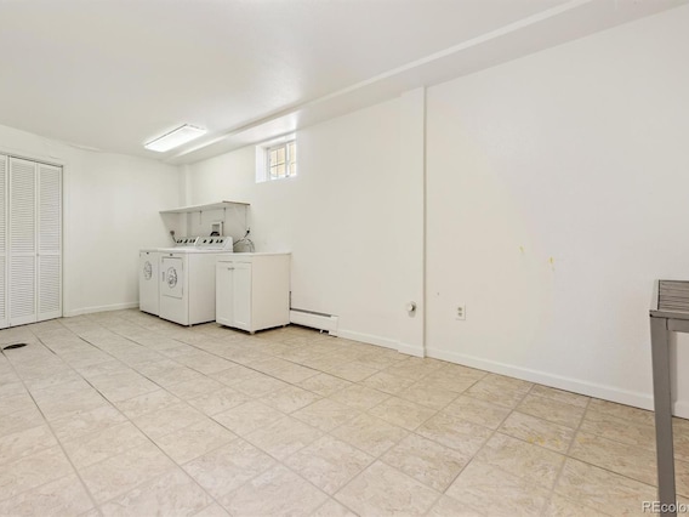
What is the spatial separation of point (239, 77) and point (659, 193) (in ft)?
10.4

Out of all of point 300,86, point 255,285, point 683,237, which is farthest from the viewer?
point 255,285

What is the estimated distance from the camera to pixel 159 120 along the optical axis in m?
3.91

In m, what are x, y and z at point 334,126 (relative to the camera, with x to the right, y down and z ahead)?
(-0.12, -1.47, 3.83)

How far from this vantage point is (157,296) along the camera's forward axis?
4.72 m

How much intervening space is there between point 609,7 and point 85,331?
18.0ft

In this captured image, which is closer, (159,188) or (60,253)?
(60,253)

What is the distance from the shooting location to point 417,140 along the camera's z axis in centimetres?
310

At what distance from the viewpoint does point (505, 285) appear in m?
2.72

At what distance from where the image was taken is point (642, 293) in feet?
7.25

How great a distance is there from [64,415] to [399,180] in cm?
304

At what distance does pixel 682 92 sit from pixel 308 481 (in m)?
2.95

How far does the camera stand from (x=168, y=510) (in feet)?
4.15

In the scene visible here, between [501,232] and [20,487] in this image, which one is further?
[501,232]

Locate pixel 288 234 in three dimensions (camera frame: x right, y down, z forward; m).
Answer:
(-0.72, -0.30, 4.33)

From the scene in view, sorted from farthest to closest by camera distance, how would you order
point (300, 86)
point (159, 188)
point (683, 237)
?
point (159, 188), point (300, 86), point (683, 237)

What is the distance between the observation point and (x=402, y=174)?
324 centimetres

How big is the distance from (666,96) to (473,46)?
1.20 metres

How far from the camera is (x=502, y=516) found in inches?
50.8

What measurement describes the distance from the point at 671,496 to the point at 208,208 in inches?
217

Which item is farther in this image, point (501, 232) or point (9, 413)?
point (501, 232)

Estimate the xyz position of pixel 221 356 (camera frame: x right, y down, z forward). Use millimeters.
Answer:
(-1129, 892, 3095)

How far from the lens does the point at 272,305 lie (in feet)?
13.4
